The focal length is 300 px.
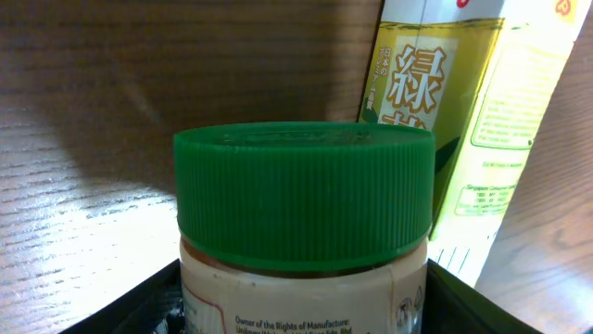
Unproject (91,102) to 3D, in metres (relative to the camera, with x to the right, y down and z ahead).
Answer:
(-0.064, -0.020, 0.091)

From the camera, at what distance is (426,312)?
78 millimetres

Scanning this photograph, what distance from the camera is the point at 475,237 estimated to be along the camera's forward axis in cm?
10.0

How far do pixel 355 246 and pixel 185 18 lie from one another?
84 millimetres

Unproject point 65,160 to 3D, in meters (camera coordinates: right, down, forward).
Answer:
(-0.074, -0.002, 0.094)

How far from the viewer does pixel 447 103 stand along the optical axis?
91 mm

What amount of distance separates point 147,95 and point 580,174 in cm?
32.9

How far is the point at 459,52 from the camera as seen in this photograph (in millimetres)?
87

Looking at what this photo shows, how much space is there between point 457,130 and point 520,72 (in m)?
0.022

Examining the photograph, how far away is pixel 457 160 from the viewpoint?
8.8cm

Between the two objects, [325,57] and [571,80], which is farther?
[571,80]

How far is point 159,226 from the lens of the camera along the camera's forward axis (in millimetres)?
115

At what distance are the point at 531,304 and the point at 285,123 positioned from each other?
1.235ft

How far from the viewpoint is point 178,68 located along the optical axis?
0.098m

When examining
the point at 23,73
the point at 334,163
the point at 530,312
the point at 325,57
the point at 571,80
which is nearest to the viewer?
the point at 334,163

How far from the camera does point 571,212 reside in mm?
275

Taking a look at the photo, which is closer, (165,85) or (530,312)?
(165,85)
